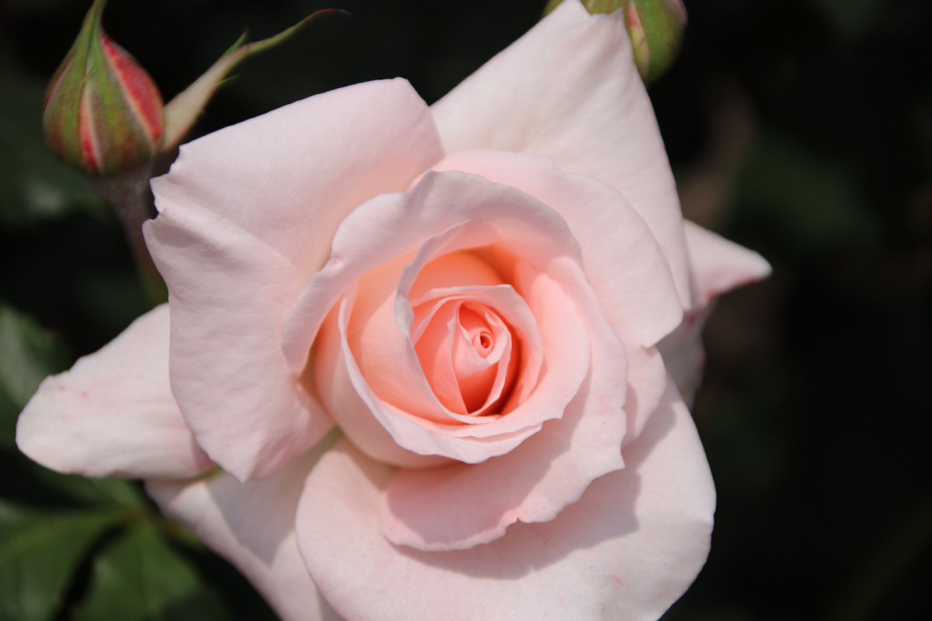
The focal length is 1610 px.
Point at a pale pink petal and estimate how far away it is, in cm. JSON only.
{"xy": [528, 560], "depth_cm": 22.5}
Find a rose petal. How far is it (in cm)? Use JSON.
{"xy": [269, 253], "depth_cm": 21.2}
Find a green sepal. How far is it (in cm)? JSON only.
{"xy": [216, 76], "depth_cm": 23.0}
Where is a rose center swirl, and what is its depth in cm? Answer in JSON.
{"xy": [464, 353], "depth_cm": 21.7}
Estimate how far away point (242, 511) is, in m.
0.228
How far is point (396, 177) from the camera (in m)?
0.222
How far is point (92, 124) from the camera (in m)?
0.231
